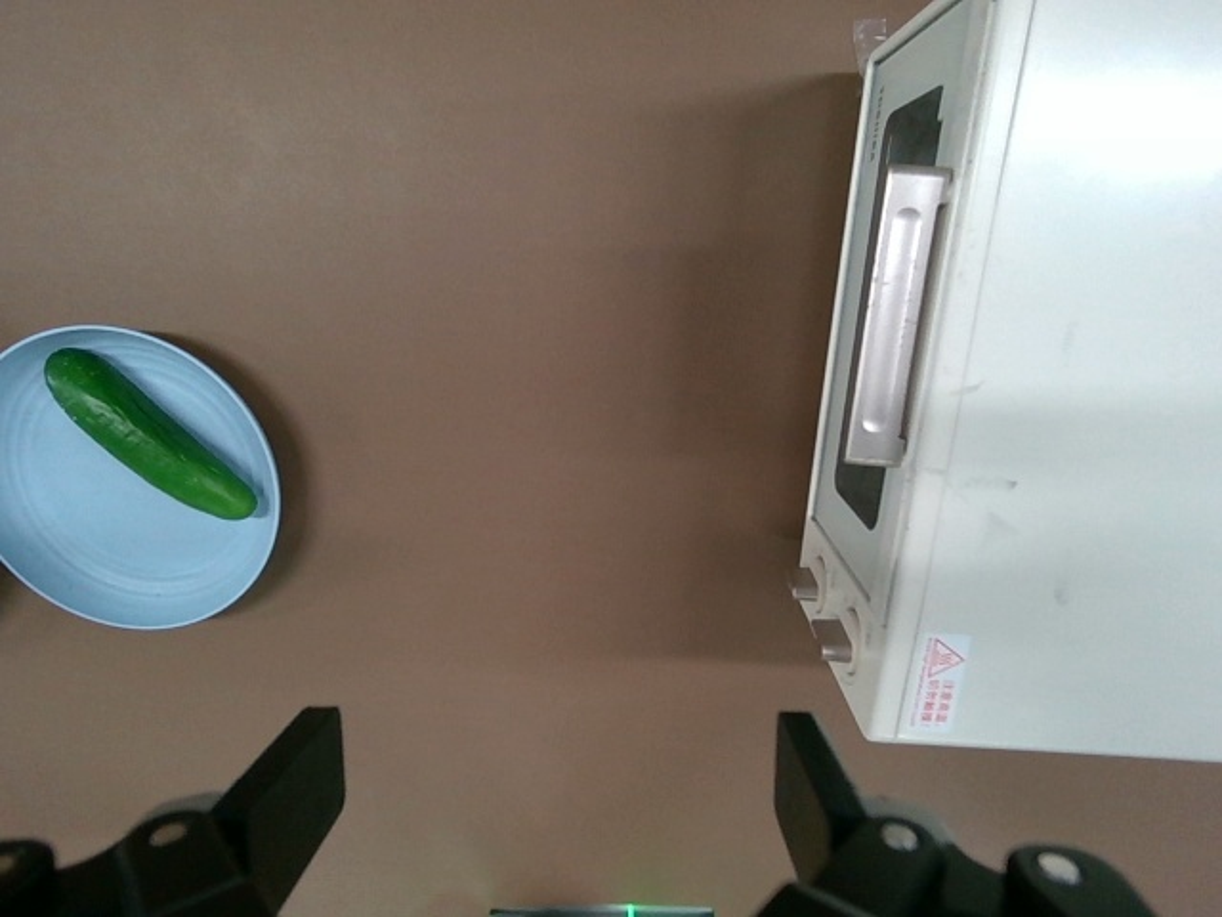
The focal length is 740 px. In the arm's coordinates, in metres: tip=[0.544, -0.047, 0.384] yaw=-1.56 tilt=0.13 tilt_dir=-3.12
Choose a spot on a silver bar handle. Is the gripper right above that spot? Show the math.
Silver bar handle: at (913, 190)
Where the gripper would land: (606, 398)
Error right in the picture ≈ 0.137 m
Error up in the picture ≈ 0.121 m
Picture right, in the arm's axes = (cos(yaw), sin(yaw)) = (cos(-1.56), sin(-1.56)) = (0.011, -1.000)
Picture up, in the arm's axes = (-sin(yaw), cos(yaw)) = (1.000, 0.011)
Move = error right × picture right + error up × picture up = 0.137 × (0.011, -1.000) + 0.121 × (1.000, 0.011) = (0.123, -0.136) m
Target = tip + move = (0.544, -0.047) + (0.123, -0.136) = (0.667, -0.183) m
Length of the move = √(0.123² + (-0.136)²) = 0.183 m
Lined up (within 0.02 m)? 0.183 ≥ 0.02, so no
